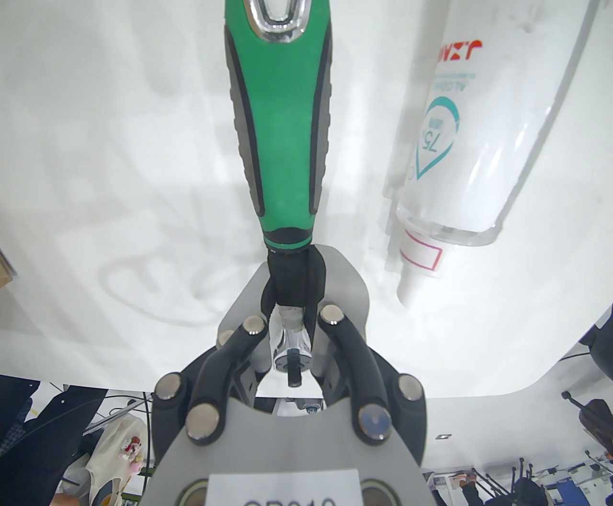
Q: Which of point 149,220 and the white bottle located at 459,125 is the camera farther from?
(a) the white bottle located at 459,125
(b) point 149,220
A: (b) point 149,220
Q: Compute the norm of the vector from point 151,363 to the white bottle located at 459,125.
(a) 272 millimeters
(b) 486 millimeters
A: (a) 272 millimeters
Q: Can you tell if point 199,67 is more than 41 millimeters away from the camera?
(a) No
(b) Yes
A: (b) Yes
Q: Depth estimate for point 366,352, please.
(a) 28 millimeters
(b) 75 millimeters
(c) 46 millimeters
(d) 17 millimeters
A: (b) 75 millimeters
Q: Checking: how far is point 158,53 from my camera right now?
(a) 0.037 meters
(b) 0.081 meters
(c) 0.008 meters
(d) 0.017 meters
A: (b) 0.081 meters
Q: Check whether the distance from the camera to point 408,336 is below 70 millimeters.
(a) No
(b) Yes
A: (a) No
